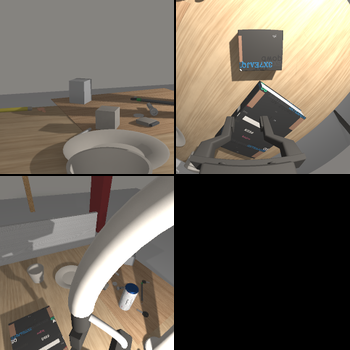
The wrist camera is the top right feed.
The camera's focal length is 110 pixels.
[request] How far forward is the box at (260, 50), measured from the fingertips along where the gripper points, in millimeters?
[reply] 109
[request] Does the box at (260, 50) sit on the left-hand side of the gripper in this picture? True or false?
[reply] false
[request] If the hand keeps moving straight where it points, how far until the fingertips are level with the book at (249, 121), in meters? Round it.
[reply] 0.10
